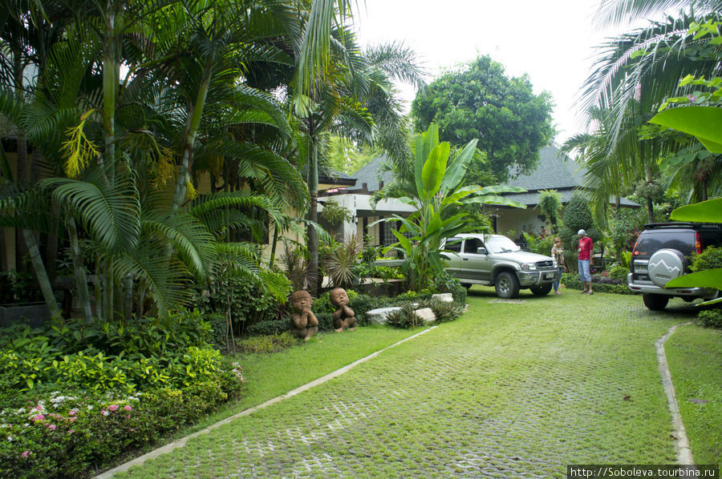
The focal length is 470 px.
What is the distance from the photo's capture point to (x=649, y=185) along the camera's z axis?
51.1 feet

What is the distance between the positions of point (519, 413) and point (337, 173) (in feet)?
43.0

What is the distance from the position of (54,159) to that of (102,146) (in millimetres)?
612

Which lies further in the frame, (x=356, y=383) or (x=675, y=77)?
(x=675, y=77)

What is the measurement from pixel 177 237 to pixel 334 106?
5.27 metres

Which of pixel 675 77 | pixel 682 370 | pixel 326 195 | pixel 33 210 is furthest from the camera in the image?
pixel 326 195

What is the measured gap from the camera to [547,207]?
67.9 feet

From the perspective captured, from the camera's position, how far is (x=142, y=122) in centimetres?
612

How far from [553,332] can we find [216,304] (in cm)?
632

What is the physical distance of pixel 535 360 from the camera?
279 inches

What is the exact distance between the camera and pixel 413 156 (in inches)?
515

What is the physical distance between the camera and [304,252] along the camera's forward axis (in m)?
8.67

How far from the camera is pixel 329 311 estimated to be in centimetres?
1035

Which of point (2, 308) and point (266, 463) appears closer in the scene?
point (266, 463)

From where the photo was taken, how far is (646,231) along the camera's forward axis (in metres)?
10.7

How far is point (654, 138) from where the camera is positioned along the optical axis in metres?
7.83

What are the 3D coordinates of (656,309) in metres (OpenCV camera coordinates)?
(6.91, 1.64, 11.08)

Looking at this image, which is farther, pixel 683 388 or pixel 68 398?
pixel 683 388

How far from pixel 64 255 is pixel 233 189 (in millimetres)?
3452

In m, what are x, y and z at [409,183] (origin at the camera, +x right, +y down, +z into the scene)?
(1.42, -1.64, 13.89)

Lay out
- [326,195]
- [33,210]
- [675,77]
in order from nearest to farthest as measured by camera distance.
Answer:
[33,210], [675,77], [326,195]

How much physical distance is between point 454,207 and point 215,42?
8.56 meters

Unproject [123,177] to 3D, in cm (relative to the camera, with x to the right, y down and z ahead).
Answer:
(-263, -69, 523)
